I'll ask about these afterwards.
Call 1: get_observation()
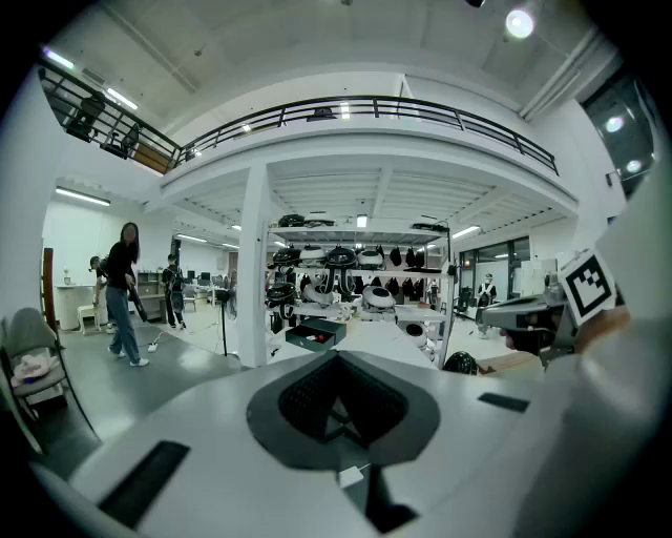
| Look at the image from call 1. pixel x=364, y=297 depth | 1.71 m |
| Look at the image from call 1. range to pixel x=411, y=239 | 1.75 m |
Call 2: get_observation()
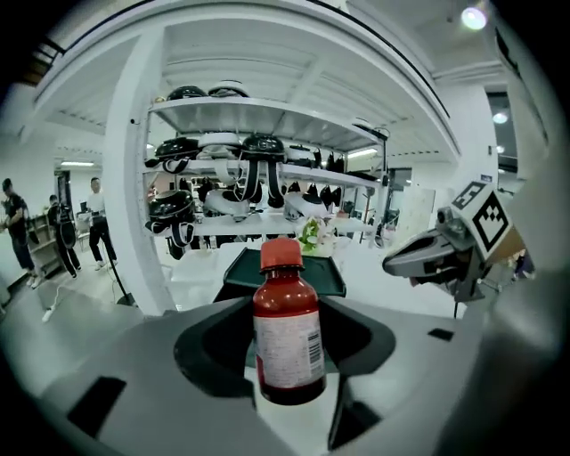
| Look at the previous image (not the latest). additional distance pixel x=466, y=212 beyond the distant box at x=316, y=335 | 1.84 m |
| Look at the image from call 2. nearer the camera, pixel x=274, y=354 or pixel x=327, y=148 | pixel x=274, y=354 |
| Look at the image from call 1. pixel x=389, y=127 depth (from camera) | 1.31 m |
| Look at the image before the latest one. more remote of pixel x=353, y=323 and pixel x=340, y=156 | pixel x=340, y=156 |
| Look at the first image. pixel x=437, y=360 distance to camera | 1.42 m |
